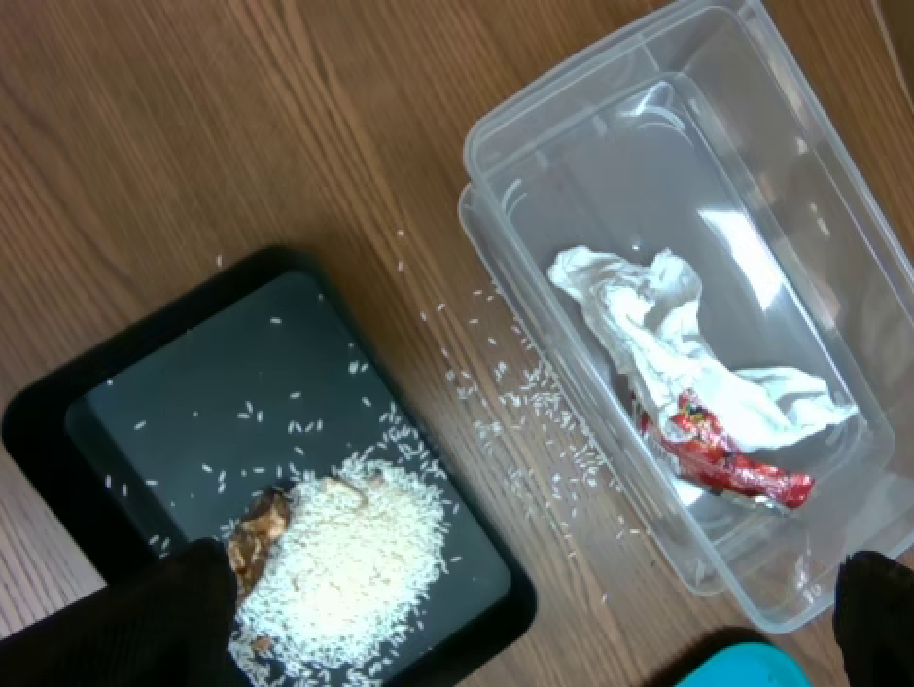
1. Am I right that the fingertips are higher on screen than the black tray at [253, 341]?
No
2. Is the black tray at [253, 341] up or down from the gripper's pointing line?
Down
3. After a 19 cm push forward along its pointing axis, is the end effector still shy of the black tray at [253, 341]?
Yes
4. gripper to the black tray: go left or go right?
Left
